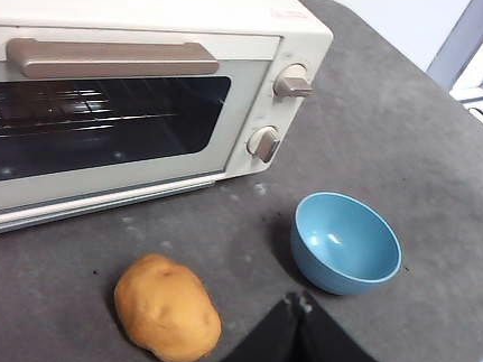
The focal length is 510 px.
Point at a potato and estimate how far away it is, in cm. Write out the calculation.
Position in the image: (168, 314)
Opposite edges: (138, 260), (193, 361)
Apparent size = √((193 - 138)² + (361 - 260)²) = 115 px
True size ≈ 8.9 cm
Depth = focal length × true size / apparent size = 510 × 8.9 / 115 = 39.5 cm
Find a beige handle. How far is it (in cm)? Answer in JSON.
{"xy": [38, 58], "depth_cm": 29.1}
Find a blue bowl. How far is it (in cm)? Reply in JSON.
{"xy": [345, 247], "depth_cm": 56.1}
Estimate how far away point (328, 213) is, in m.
0.560
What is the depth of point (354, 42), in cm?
104.8
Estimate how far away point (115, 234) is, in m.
0.469
